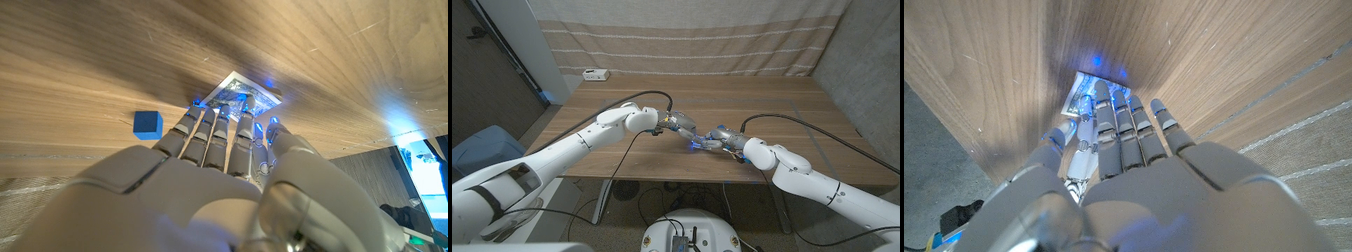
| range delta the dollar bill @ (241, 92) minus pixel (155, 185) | 10.1 cm |
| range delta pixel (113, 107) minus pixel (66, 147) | -8.3 cm |
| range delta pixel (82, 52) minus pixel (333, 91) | -7.0 cm |
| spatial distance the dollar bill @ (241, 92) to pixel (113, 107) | 13.6 cm |
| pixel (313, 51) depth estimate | 12.5 cm |
